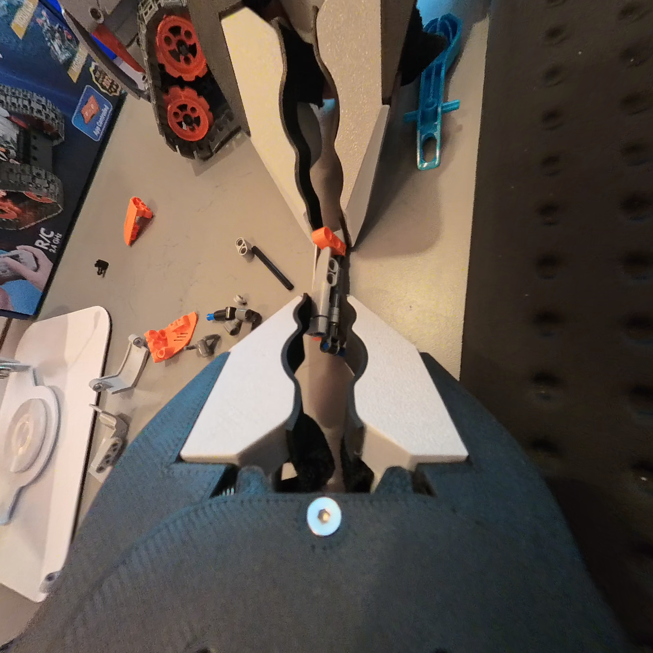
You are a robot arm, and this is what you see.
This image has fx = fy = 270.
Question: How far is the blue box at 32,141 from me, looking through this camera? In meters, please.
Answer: I'd estimate 0.286 m.

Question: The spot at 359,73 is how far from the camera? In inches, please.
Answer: Depth: 4.3 in.

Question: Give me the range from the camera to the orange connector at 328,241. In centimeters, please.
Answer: 14.2 cm or so.

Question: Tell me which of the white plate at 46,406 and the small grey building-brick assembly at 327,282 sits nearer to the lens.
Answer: Pretty sure it's the small grey building-brick assembly.

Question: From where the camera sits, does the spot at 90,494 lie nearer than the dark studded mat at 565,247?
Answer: no

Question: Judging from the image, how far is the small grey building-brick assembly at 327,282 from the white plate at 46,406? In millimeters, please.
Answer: They're about 291 mm apart.

